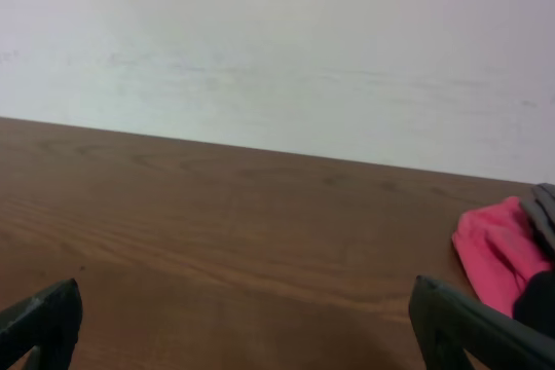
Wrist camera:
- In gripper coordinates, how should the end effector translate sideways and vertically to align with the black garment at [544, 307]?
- 274 mm to the right, 157 mm down
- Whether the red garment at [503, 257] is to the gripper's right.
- Yes
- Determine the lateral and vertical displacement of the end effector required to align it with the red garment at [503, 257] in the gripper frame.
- 289 mm to the right, 156 mm down
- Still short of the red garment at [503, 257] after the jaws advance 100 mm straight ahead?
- Yes
